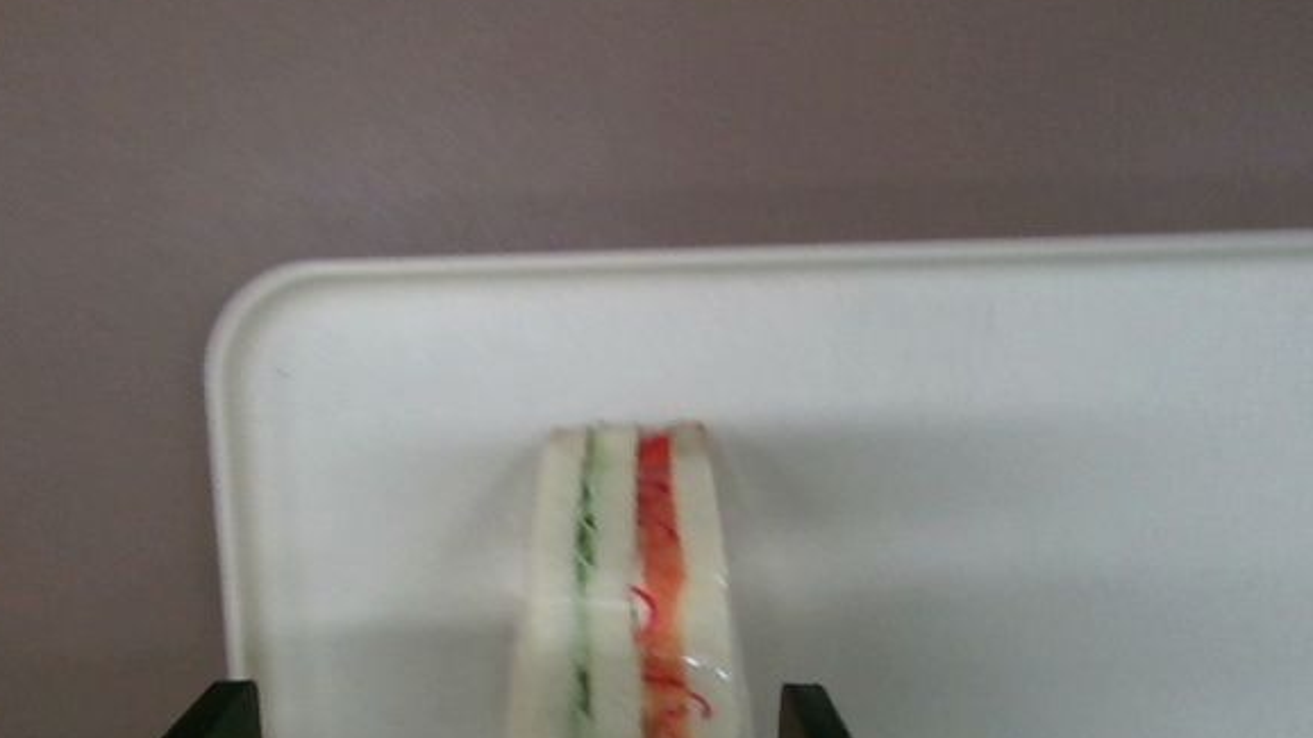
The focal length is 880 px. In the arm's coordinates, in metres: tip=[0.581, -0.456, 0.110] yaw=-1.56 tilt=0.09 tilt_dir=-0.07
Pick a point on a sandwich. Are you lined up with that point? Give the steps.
Sandwich: at (619, 675)
Spot straight below the gripper: (532, 661)
Error right in the picture ≈ 0.018 m
Error up in the picture ≈ -0.001 m
Picture right, in the arm's axes = (cos(yaw), sin(yaw)) = (cos(-1.56), sin(-1.56)) = (0.011, -1.000)
Picture up, in the arm's axes = (-sin(yaw), cos(yaw)) = (1.000, 0.011)
Move = error right * picture right + error up * picture up = 0.018 * (0.011, -1.000) + (-0.001) * (1.000, 0.011) = (-0.001, -0.018) m
New position = tip + move = (0.581, -0.456) + (-0.001, -0.018) = (0.580, -0.474) m
Length of the move = sqrt((-0.001)^2 + (-0.018)^2) = 0.018 m
Lined up (within 0.02 m)? 0.018 < 0.02, so yes
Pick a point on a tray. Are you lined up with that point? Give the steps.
Tray: at (993, 448)
Spot straight below the gripper: (532, 661)
Error right in the picture ≈ 0.136 m
Error up in the picture ≈ 0.033 m
Picture right, in the arm's axes = (cos(yaw), sin(yaw)) = (cos(-1.56), sin(-1.56)) = (0.011, -1.000)
Picture up, in the arm's axes = (-sin(yaw), cos(yaw)) = (1.000, 0.011)
Move = error right * picture right + error up * picture up = 0.136 * (0.011, -1.000) + 0.033 * (1.000, 0.011) = (0.034, -0.136) m
New position = tip + move = (0.581, -0.456) + (0.034, -0.136) = (0.615, -0.592) m
Length of the move = sqrt(0.034^2 + (-0.136)^2) = 0.140 m
Lined up (within 0.02 m)? 0.140 >= 0.02, so no
